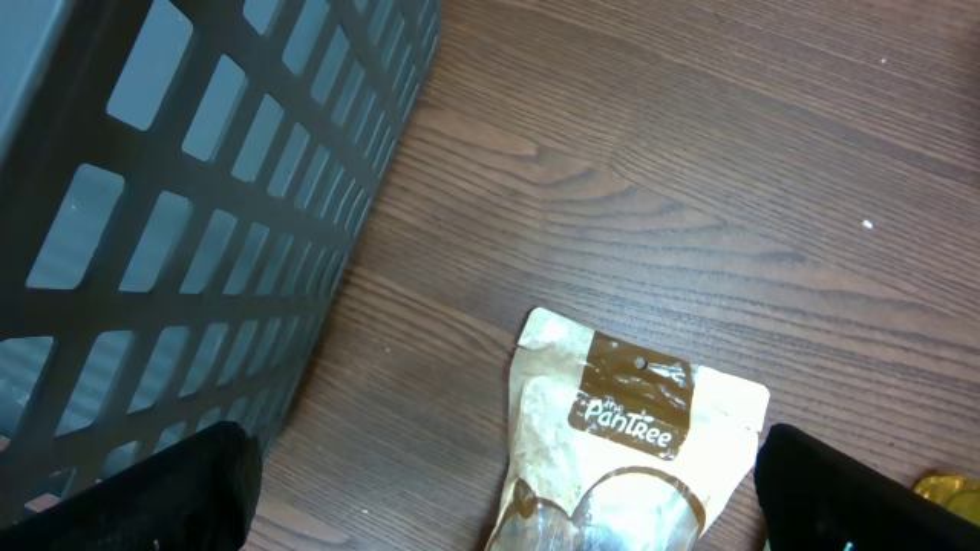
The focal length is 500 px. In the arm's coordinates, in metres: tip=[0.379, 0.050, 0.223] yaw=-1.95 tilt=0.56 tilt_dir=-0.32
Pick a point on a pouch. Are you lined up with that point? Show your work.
Pouch: pixel (634, 444)
Spot straight below the gripper: (501, 364)
Error right in the picture ≈ 0.082 m
Error up in the picture ≈ -0.046 m
Picture right, in the arm's axes = (cos(yaw), sin(yaw)) = (cos(-1.95), sin(-1.95)) = (-0.370, -0.929)
Picture up, in the arm's axes = (-sin(yaw), cos(yaw)) = (0.929, -0.370)
Move = error right × picture right + error up × picture up = 0.082 × (-0.370, -0.929) + (-0.046) × (0.929, -0.370) = (-0.073, -0.059) m
Goal = tip + move = (0.379, 0.050) + (-0.073, -0.059) = (0.306, -0.009) m
Length of the move = √((-0.073)² + (-0.059)²) = 0.094 m
Lined up (within 0.02 m)? 0.094 ≥ 0.02, so no
